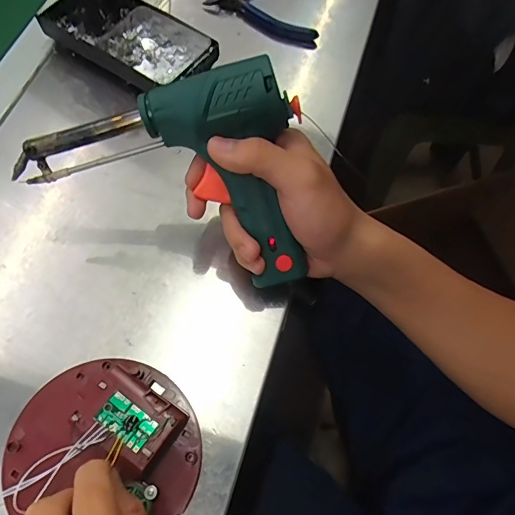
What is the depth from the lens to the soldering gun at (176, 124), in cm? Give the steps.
Edges: (25, 146), (307, 270)
Actual span across the line of sight ≈ 20.7 cm
Span in the image = √((307 − 25)² + (270 − 146)²) = 308 px
Focal length ≈ 420 px
Depth = focal length × actual span / span in the image = 420 × 20.7 / 308 = 28.2 cm
